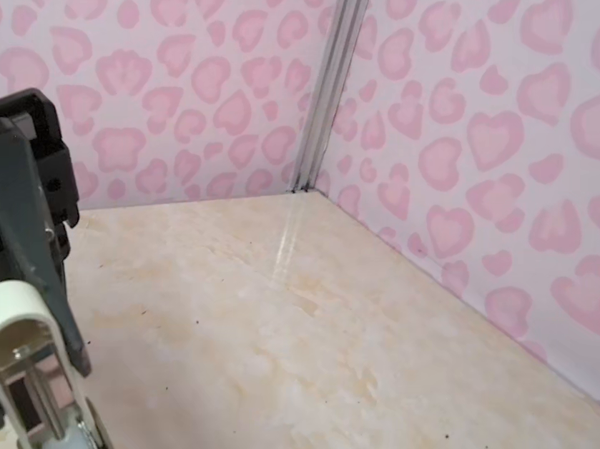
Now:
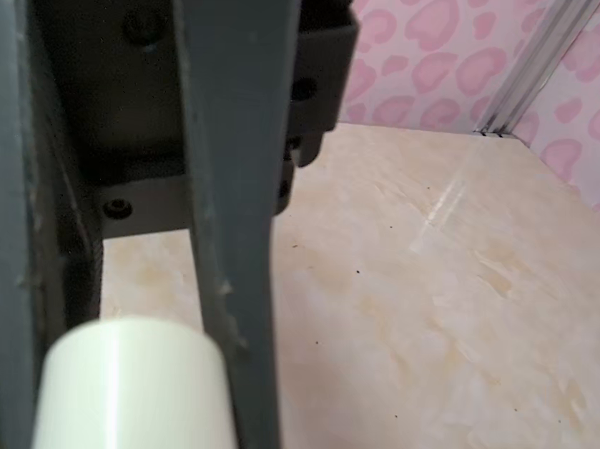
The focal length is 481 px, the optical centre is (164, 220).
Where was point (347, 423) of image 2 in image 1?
[195, 448]
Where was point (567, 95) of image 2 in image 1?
[341, 152]
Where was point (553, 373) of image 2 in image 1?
[352, 367]
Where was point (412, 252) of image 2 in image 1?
[241, 296]
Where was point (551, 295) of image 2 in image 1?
[347, 307]
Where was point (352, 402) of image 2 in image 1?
[198, 429]
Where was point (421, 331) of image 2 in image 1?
[251, 358]
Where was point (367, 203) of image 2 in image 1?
[202, 264]
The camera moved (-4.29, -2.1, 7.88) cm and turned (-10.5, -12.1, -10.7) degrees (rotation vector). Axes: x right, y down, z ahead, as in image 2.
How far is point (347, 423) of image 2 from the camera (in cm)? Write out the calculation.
In image 1: (195, 448)
Lens distortion: small, but non-square pixels can throw off triangulation
Estimated depth ~ 33.9 cm
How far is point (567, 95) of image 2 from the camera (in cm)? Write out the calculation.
In image 1: (341, 152)
Lens distortion: small, but non-square pixels can throw off triangulation
Estimated depth ~ 67.1 cm
